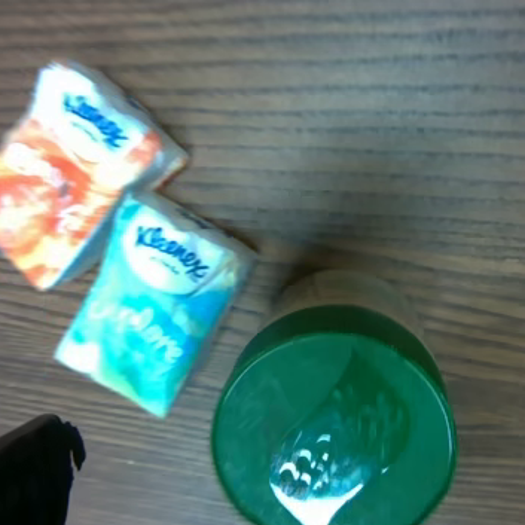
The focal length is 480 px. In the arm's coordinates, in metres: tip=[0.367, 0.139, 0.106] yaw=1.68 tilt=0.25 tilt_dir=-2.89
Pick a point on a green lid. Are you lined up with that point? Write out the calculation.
Green lid: at (336, 440)
Going straight down, the gripper lands at: (328, 384)
Offset right in the image ≈ 0.002 m
Offset up in the image ≈ -0.015 m
Image right, in the arm's axes = (cos(yaw), sin(yaw)) = (cos(1.68), sin(1.68)) = (-0.109, 0.994)
Image up, in the arm's axes = (-sin(yaw), cos(yaw)) = (-0.994, -0.109)
Move = offset right × image right + offset up × image up = 0.002 × (-0.109, 0.994) + (-0.015) × (-0.994, -0.109) = (0.015, 0.004) m
New position = tip + move = (0.367, 0.139) + (0.015, 0.004) = (0.382, 0.143) m
Length of the move = √(0.015² + 0.004²) = 0.016 m
Lined up (within 0.02 m)? 0.016 < 0.02, so yes
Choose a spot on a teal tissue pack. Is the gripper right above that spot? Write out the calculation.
Teal tissue pack: at (174, 268)
Going straight down, the gripper lands at: (328, 384)
Offset right in the image ≈ -0.057 m
Offset up in the image ≈ 0.018 m
Image right, in the arm's axes = (cos(yaw), sin(yaw)) = (cos(1.68), sin(1.68)) = (-0.109, 0.994)
Image up, in the arm's axes = (-sin(yaw), cos(yaw)) = (-0.994, -0.109)
Move = offset right × image right + offset up × image up = -0.057 × (-0.109, 0.994) + 0.018 × (-0.994, -0.109) = (-0.012, -0.059) m
New position = tip + move = (0.367, 0.139) + (-0.012, -0.059) = (0.355, 0.080) m
Length of the move = √((-0.012)² + (-0.059)²) = 0.060 m
Lined up (within 0.02 m)? 0.060 ≥ 0.02, so no
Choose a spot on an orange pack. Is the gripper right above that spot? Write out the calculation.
Orange pack: at (85, 150)
Going straight down, the gripper lands at: (328, 384)
Offset right in the image ≈ -0.088 m
Offset up in the image ≈ 0.061 m
Image right, in the arm's axes = (cos(yaw), sin(yaw)) = (cos(1.68), sin(1.68)) = (-0.109, 0.994)
Image up, in the arm's axes = (-sin(yaw), cos(yaw)) = (-0.994, -0.109)
Move = offset right × image right + offset up × image up = -0.088 × (-0.109, 0.994) + 0.061 × (-0.994, -0.109) = (-0.051, -0.094) m
New position = tip + move = (0.367, 0.139) + (-0.051, -0.094) = (0.316, 0.045) m
Length of the move = √((-0.051)² + (-0.094)²) = 0.107 m
Lined up (within 0.02 m)? 0.107 ≥ 0.02, so no
